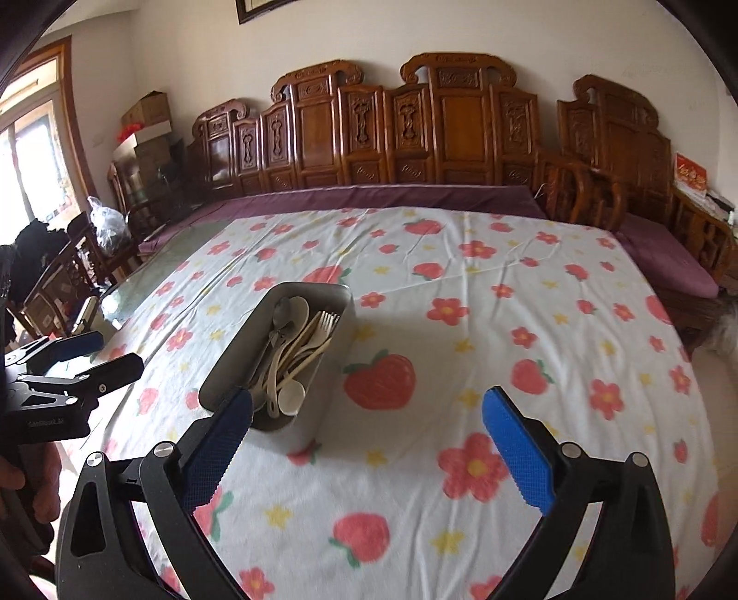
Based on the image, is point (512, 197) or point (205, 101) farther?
point (205, 101)

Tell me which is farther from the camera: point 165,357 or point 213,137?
point 213,137

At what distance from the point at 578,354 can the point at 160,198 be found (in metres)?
2.07

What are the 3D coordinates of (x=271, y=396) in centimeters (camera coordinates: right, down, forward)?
(-10.2, 9.1, 28.4)

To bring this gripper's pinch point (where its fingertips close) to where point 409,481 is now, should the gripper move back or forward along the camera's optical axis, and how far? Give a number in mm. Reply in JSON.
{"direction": "forward", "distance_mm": 88}

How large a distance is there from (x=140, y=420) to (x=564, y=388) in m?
0.54

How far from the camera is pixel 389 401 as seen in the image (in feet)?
0.93

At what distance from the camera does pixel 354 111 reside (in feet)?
3.59

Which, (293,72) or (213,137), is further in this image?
(213,137)

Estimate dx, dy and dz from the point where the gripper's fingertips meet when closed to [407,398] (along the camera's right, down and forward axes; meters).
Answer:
(0.041, 0.053, 0.155)

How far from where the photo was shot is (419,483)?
21.4 cm

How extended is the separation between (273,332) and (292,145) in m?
1.29

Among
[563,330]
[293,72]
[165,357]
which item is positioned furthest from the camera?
[293,72]

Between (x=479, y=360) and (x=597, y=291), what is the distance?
27.4 centimetres

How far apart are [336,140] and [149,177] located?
1.31m

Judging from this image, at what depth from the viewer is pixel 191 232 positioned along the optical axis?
2.730 feet

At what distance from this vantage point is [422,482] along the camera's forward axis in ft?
0.70

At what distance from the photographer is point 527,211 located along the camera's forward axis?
0.84 m

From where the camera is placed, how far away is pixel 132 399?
0.31 metres

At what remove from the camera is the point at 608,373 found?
25.0 cm

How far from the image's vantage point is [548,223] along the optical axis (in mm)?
545

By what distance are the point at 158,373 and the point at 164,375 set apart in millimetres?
20

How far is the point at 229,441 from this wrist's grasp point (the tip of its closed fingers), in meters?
0.07

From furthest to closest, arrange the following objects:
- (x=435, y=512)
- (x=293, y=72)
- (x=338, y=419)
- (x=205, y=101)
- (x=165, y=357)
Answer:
(x=205, y=101) → (x=293, y=72) → (x=165, y=357) → (x=338, y=419) → (x=435, y=512)

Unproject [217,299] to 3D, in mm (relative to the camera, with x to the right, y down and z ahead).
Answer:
(-276, -22, 474)

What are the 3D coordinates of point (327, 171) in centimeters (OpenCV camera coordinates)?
(-19.6, -69.7, 128.2)

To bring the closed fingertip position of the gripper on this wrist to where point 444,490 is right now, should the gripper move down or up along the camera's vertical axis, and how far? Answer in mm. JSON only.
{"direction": "down", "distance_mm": 119}
